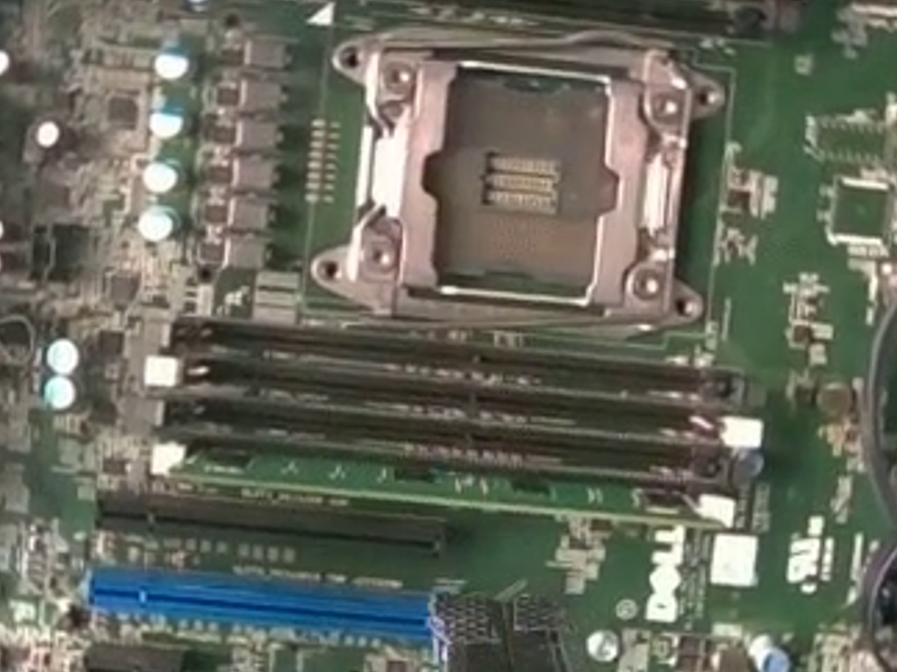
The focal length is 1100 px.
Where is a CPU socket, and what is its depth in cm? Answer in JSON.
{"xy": [520, 176], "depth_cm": 29.2}
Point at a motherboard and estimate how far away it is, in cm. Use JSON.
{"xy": [454, 195], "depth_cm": 29.1}
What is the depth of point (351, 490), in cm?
28.9
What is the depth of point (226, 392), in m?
0.290
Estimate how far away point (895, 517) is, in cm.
29.0
